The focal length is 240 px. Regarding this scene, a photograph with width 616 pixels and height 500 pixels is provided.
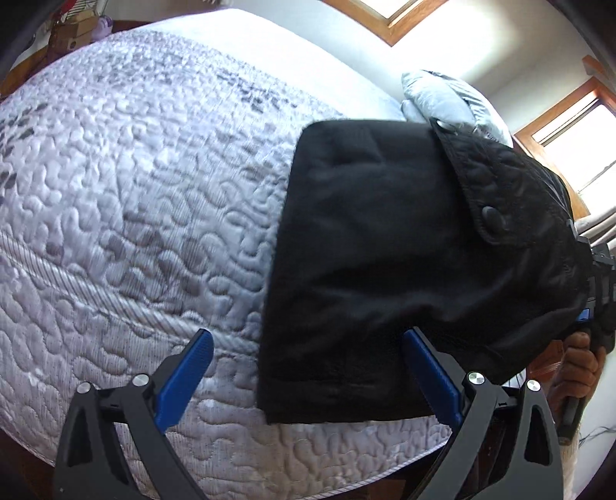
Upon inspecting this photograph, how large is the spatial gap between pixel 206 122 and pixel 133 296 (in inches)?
9.13

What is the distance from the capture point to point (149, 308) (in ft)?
0.463

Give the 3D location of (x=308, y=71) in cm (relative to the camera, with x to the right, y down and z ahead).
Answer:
(0.5, -66.8, 63.5)

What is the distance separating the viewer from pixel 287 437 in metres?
0.154

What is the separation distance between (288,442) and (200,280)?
0.150 m

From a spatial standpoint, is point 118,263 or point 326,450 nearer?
point 118,263

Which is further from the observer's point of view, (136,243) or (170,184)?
(170,184)

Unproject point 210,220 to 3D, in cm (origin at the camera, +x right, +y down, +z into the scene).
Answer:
(-8.5, -3.6, 19.4)

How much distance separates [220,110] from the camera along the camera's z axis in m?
0.274

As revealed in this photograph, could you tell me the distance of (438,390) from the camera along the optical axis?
70 mm

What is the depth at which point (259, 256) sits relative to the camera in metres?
0.212

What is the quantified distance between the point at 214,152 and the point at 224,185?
52 mm

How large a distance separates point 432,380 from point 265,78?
2.016 ft

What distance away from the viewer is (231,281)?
0.186 metres

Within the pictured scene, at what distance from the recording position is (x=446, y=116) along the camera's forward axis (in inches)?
31.86

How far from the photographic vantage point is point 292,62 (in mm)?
613

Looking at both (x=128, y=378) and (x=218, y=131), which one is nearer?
(x=128, y=378)

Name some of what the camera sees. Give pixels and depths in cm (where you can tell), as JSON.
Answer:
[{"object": "grey pillow", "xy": [442, 100], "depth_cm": 83.7}, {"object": "quilted bed", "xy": [134, 192], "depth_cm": 15.9}, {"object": "black pants", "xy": [385, 250]}]
